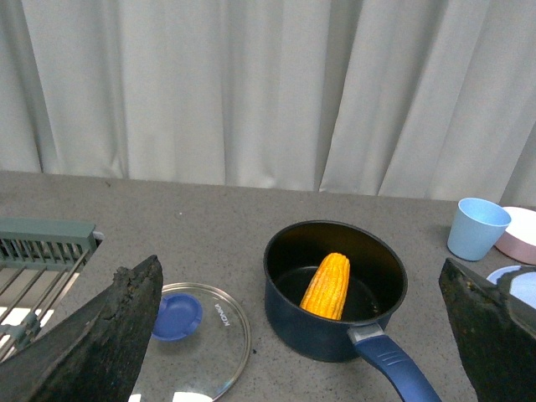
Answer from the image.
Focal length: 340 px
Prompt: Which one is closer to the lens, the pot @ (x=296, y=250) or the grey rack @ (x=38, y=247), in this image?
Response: the pot

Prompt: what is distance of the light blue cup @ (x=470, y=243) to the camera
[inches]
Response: 21.1 inches

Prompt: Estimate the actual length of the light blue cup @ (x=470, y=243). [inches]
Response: 4.1 inches

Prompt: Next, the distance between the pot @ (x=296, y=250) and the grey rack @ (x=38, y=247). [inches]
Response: 17.6 inches

